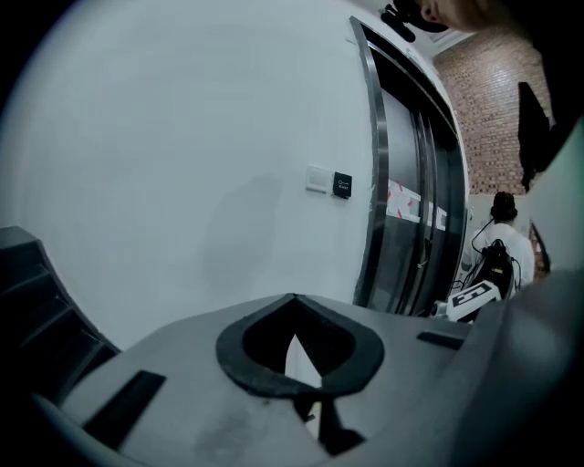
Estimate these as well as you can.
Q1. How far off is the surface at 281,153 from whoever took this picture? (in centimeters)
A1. 43.0

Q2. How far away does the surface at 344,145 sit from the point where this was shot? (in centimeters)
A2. 49.4

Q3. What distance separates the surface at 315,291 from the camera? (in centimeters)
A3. 52.9

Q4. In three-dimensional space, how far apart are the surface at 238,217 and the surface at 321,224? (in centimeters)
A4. 29.1

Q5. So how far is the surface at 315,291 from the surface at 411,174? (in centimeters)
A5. 125.9

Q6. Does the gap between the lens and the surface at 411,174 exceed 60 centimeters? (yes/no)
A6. Yes

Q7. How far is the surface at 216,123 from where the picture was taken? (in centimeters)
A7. 35.1

